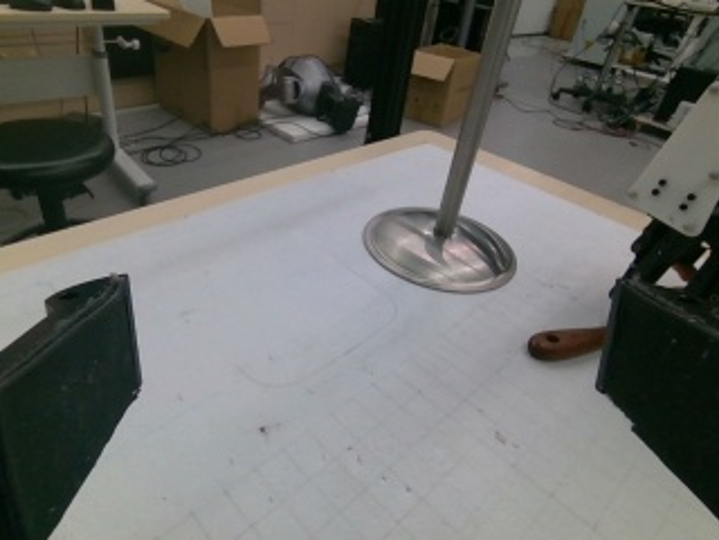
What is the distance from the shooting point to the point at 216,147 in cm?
220.8

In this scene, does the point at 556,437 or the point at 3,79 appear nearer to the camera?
the point at 556,437

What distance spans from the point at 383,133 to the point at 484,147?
1209 mm

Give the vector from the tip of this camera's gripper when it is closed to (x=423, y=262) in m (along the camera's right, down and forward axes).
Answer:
(0.058, -0.015, 0.346)

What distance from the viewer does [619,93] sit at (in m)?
3.551

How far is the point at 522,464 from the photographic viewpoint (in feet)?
0.980

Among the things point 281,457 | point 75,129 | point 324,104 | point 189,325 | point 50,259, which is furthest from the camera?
point 324,104

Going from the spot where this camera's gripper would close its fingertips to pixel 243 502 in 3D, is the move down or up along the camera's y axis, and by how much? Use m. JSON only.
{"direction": "down", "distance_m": 0.115}

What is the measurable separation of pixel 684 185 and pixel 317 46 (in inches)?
124.62

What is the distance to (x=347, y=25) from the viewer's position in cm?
322.8

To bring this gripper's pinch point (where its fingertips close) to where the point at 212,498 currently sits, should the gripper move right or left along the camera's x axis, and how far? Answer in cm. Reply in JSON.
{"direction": "left", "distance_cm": 7.8}

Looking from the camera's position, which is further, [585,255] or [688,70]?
[688,70]

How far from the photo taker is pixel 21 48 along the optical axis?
1840mm

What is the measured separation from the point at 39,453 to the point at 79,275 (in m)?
0.375

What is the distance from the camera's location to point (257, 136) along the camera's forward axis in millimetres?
2386

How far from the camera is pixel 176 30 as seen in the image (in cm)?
211.3

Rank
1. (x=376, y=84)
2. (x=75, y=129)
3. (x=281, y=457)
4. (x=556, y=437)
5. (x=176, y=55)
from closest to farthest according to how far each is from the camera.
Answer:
(x=281, y=457) < (x=556, y=437) < (x=75, y=129) < (x=376, y=84) < (x=176, y=55)

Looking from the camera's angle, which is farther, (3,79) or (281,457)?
(3,79)

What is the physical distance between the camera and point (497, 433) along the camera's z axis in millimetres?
315

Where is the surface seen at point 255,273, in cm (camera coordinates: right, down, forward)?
(-9.1, 0.3, 41.7)

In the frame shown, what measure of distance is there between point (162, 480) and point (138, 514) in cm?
2.0

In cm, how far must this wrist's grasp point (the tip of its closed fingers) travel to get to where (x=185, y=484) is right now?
20.1

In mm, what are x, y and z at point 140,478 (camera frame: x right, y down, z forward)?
(-118, 112, 253)

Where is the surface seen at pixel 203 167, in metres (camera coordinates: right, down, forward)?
(-0.664, -0.433, 2.018)

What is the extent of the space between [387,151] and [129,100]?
7.478 ft

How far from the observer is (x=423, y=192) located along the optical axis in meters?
0.594

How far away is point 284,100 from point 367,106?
465 mm
